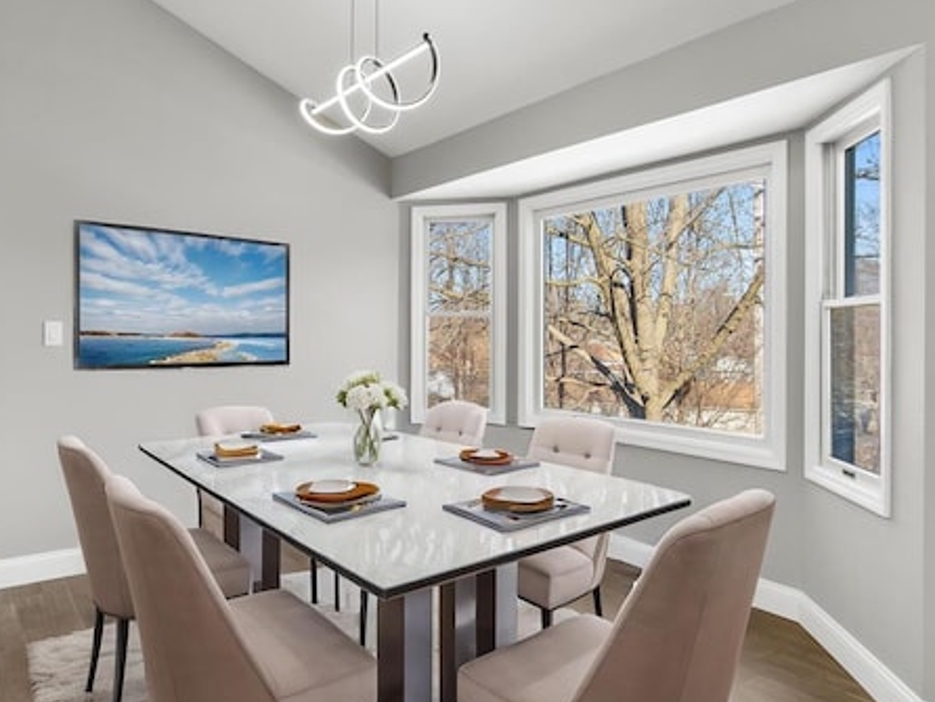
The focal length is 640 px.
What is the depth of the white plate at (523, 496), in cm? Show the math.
Opposite edges: (483, 494), (553, 497)
Actual size ≈ 19.4 cm
Size in pixels = √((553 - 483)² + (497 - 494)²) = 70 px
Depth = focal length · actual size / size in pixels = 640 · 19.4 / 70 = 177.4 cm
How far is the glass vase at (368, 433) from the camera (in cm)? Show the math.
Opposite edges: (371, 408), (365, 466)
Actual size ≈ 20.8 cm
Size in pixels = √((371 - 365)² + (466 - 408)²) = 58 px
Depth = focal length · actual size / size in pixels = 640 · 20.8 / 58 = 229.5 cm
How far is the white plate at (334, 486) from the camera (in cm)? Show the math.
Opposite edges: (307, 486), (355, 486)
Actual size ≈ 13.9 cm
Size in pixels = 355 - 307 = 48 px
Depth = focal length · actual size / size in pixels = 640 · 13.9 / 48 = 185.3 cm
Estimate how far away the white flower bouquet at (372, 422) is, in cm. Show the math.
Opposite edges: (395, 383), (357, 461)
Actual size ≈ 31.1 cm
Size in pixels = √((395 - 357)² + (461 - 383)²) = 87 px
Depth = focal length · actual size / size in pixels = 640 · 31.1 / 87 = 228.8 cm
